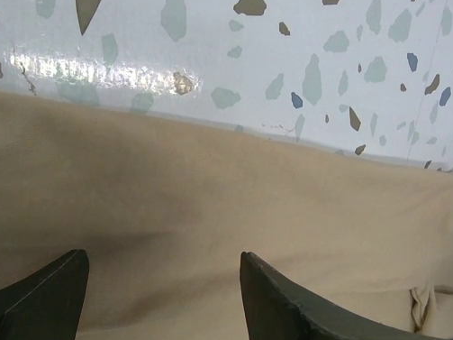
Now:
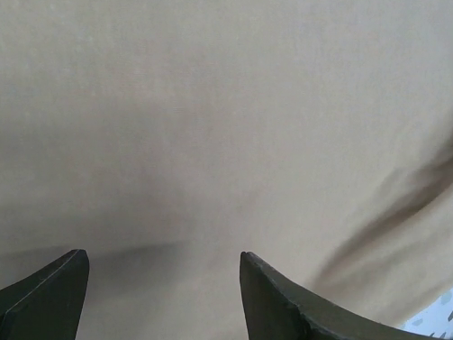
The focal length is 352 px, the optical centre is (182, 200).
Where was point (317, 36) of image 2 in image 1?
[319, 206]
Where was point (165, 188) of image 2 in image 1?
out of view
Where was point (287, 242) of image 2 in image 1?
out of view
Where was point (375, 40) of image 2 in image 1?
[364, 201]
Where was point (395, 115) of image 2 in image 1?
[373, 256]
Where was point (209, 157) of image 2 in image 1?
[221, 311]
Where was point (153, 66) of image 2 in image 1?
[186, 249]
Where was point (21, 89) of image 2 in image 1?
hidden
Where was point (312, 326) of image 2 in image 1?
on the gripper
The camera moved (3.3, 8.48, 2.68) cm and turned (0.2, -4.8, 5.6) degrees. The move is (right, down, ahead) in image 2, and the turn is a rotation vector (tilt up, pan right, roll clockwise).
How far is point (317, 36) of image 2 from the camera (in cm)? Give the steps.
Match in image 1: (319, 206)
Lens distortion: small
Without the rotation = (319, 206) rotated by (-0.2, 4.8, -5.6) degrees = (354, 192)
Shift in y = 192 - 36 = 156 px
Pixels from centre = 192 - 200 = -8 px
Depth = (focal length * move down - pixels from centre * move ahead) / shift = (352 * 8.48 - (-8) * 2.68) / 156 = (2984.96 - (-21.44)) / 156 = 3006.4 / 156 = 19.3 cm
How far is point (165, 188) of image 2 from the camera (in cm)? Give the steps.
Match in image 1: out of view, so can't triangulate
Depth by eye: about 17.1 cm
